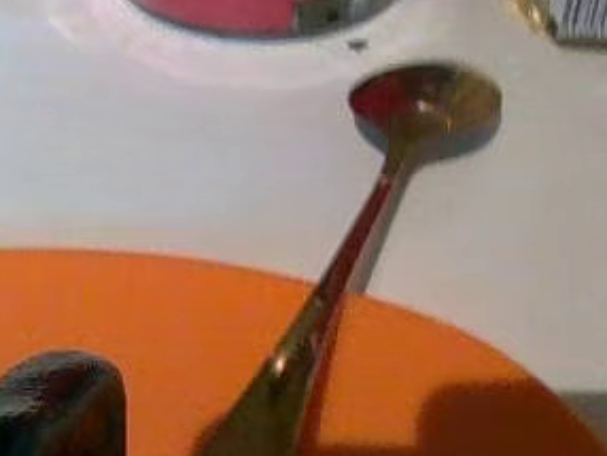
<question>What distance is the point at (100, 268) from the camera at? Roughly is fine.</question>
<answer>approx. 18 centimeters</answer>
<question>In terms of distance to the camera, which is greater: the point at (521, 295) or the point at (20, 380)?</question>
<answer>the point at (521, 295)</answer>
<question>Now determine: the point at (438, 382) or the point at (111, 168), which is farther from the camera?</question>
<answer>the point at (111, 168)</answer>
<question>please estimate depth for the point at (270, 162)
Roughly is fine.</question>
<answer>approx. 23 centimeters</answer>
